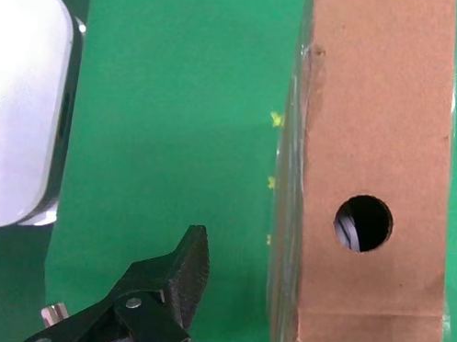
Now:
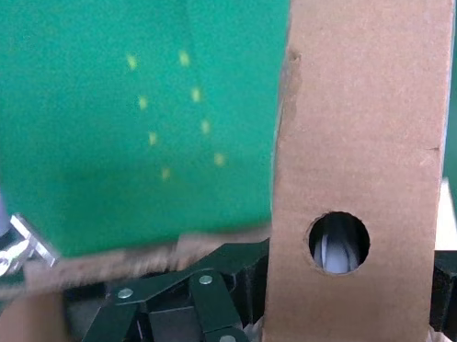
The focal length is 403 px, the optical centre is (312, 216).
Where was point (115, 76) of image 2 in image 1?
[223, 139]
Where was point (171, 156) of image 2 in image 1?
[269, 279]
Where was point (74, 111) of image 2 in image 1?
[151, 177]
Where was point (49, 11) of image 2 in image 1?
[159, 22]
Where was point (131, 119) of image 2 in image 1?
[228, 209]
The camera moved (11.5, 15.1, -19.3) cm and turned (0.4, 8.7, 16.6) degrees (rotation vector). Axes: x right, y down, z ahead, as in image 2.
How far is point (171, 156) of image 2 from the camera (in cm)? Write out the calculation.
In image 1: (269, 279)
Lens distortion: small
Corrected for the turn = (269, 279) rotated by (-0.4, -8.7, -16.6) degrees = (227, 302)
Parallax in y = 302 - 156 = 146 px
Pixels from centre = 302 - 216 = 86 px
Depth = (focal length * move down - pixels from centre * move ahead) / parallax = (403 * 15.1 - 86 * (-19.3)) / 146 = (6085.3 - (-1659.8)) / 146 = 7745.1 / 146 = 53.0 cm
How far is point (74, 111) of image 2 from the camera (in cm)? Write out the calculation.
In image 1: (151, 177)
Lens distortion: small
Corrected for the turn = (151, 177) rotated by (-0.4, -8.7, -16.6) degrees = (71, 237)
Parallax in y = 237 - 111 = 126 px
Pixels from centre = 237 - 216 = 21 px
Depth = (focal length * move down - pixels from centre * move ahead) / parallax = (403 * 15.1 - 21 * (-19.3)) / 126 = (6085.3 - (-405.3)) / 126 = 6490.6 / 126 = 51.5 cm
